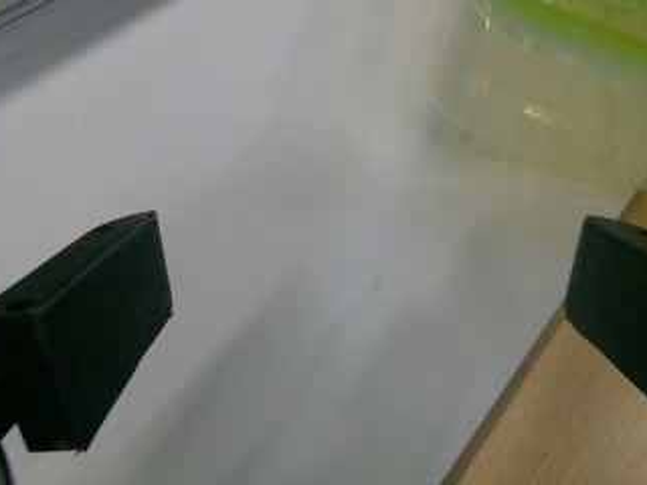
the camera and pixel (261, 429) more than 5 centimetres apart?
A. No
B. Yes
B
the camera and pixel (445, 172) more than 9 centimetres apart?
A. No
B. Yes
B
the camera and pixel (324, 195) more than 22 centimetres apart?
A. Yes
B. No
B
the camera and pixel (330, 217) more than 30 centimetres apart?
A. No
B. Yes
A
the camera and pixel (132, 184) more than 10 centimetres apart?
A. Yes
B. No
A
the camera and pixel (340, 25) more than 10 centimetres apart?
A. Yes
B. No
A
